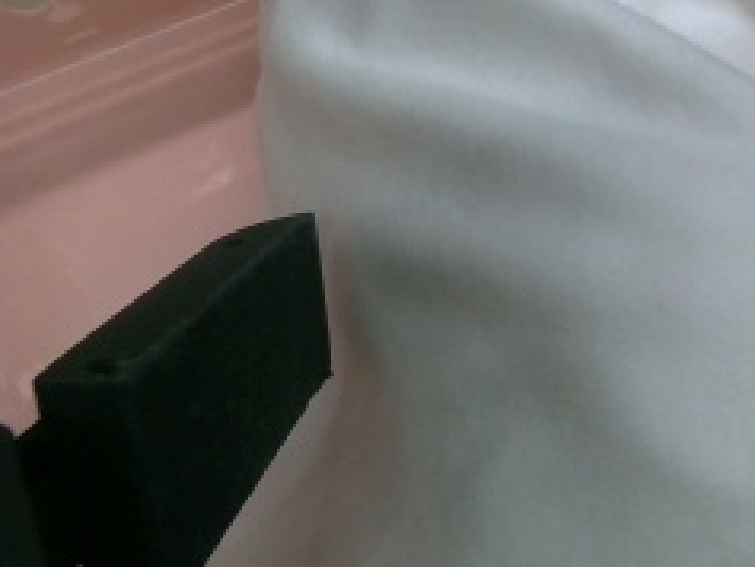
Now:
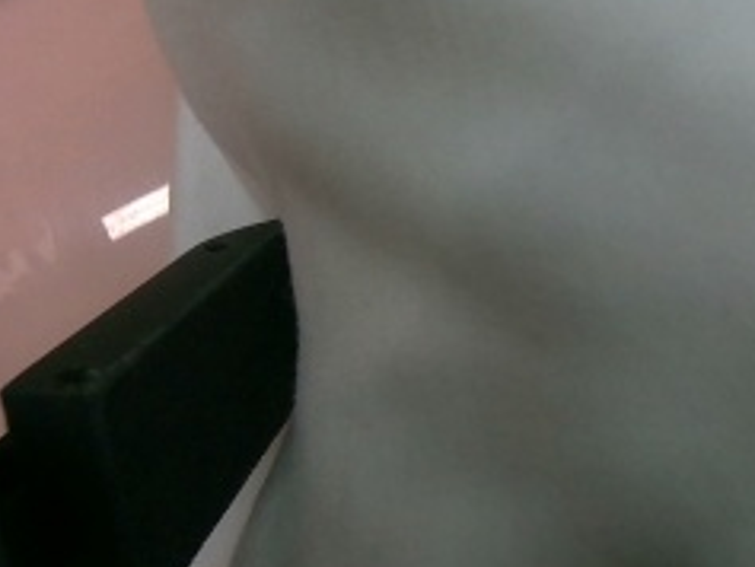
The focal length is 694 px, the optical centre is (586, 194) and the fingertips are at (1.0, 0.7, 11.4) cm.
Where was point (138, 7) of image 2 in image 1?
[231, 164]
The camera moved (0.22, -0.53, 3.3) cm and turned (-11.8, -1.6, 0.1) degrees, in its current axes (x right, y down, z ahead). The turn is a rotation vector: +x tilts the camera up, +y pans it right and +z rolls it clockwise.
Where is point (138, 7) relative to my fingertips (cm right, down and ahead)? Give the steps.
In image 1: (231, 164)
Lens distortion: small
Without the rotation = (231, 164) rotated by (11.8, 1.6, -0.1) degrees = (245, 20)
Disparity in x = 245 - 138 = 107 px
Pixels from centre = 245 - 586 = -341 px
Depth = (focal length * move right - pixels from centre * move ahead) / disparity = (694 * 0.22 - (-341) * 3.3) / 107 = (152.68 - (-1125.3)) / 107 = 1277.98 / 107 = 11.9 cm
Right of the camera = (x - centre x) * depth / focal length = (138 - 586) * 11.9 / 694 = -7.7 cm
Down from the camera = (y - centre y) * depth / focal length = (7 - 194) * 11.9 / 694 = -3.2 cm
Offset = (right, down, depth) - fingertips = (-7.7, -3.2, 11.9) - (1.0, 0.7, 11.4) = (-8.7, -3.9, 0.5) cm
Between the fingers? no
